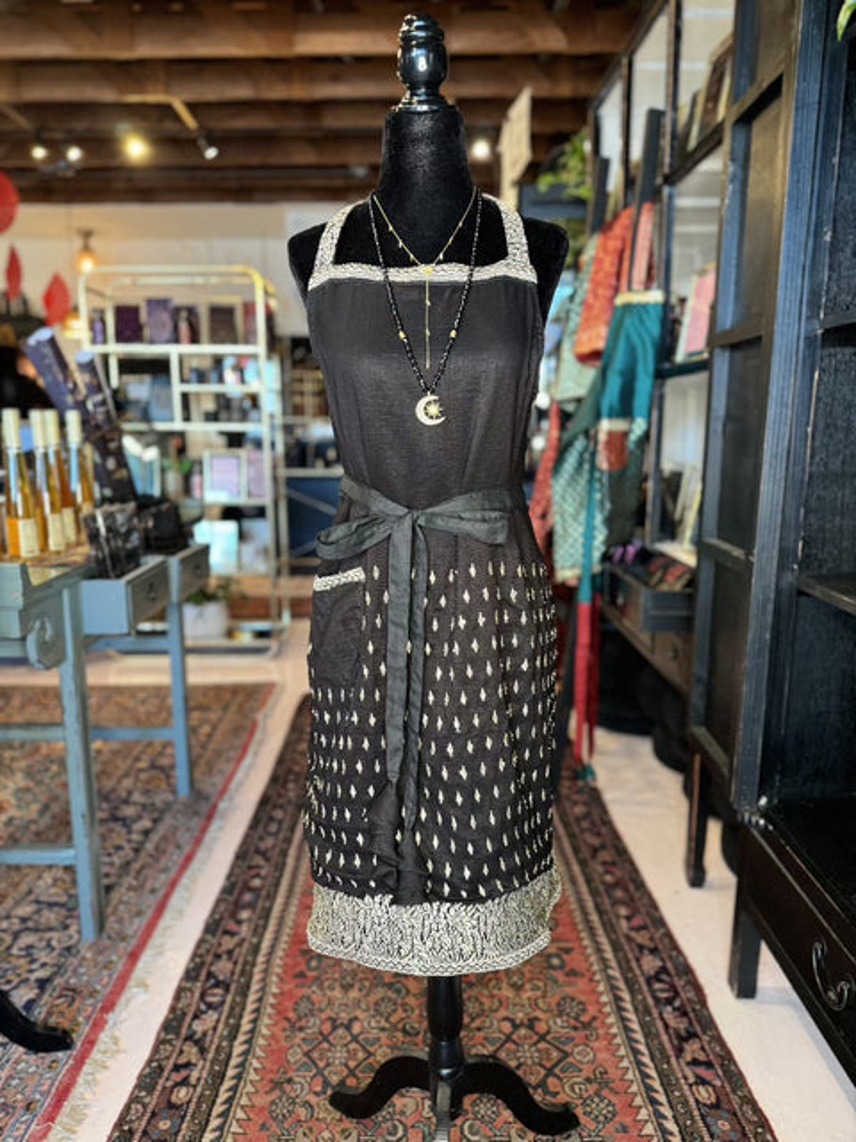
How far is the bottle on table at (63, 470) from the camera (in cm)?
212.9
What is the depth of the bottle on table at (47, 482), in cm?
202.7
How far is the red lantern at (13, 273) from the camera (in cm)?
292.3
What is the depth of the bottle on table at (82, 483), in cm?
227.9
